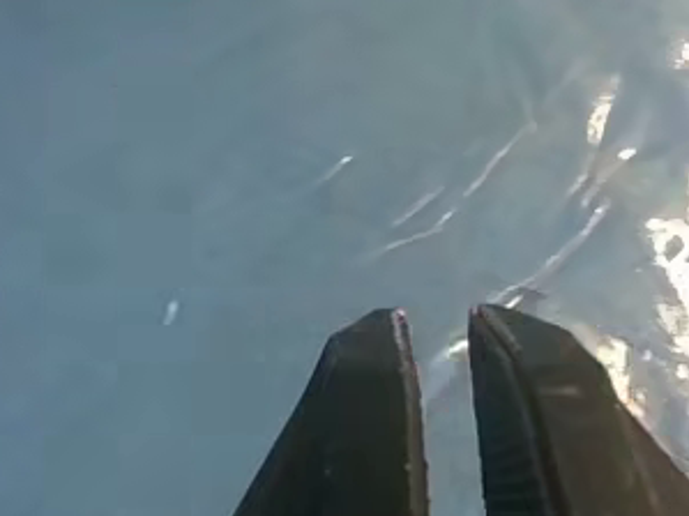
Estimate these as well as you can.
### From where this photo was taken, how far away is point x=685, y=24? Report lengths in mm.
roughly 407 millimeters

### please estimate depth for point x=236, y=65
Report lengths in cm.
roughly 31.9 centimeters

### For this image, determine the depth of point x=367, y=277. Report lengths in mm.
roughly 252 millimeters

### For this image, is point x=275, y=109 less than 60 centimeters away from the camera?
yes

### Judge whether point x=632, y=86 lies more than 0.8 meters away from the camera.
no

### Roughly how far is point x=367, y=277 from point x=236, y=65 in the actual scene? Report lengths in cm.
roughly 10.9 centimeters

